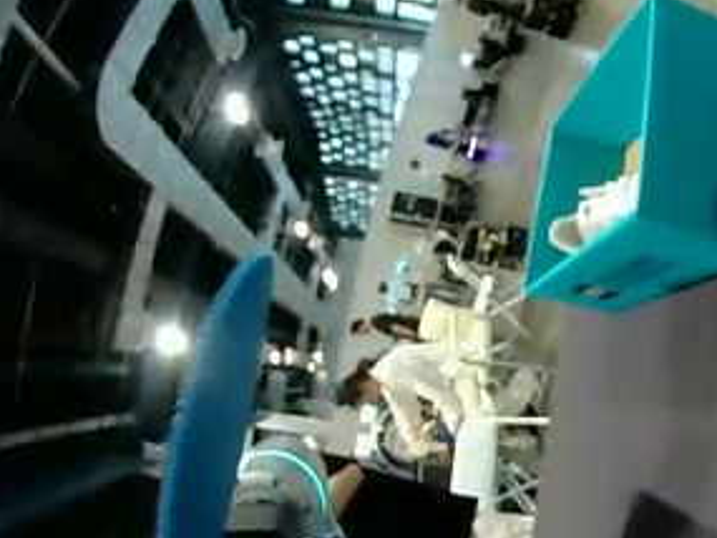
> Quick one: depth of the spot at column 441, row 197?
~6.94 m
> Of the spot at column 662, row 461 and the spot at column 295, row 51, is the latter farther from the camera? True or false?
true
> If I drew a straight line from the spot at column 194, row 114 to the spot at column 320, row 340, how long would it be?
~3.69 m
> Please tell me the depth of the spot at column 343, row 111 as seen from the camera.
~7.82 m
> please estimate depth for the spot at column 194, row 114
~6.75 m
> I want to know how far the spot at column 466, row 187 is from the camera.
~6.73 m
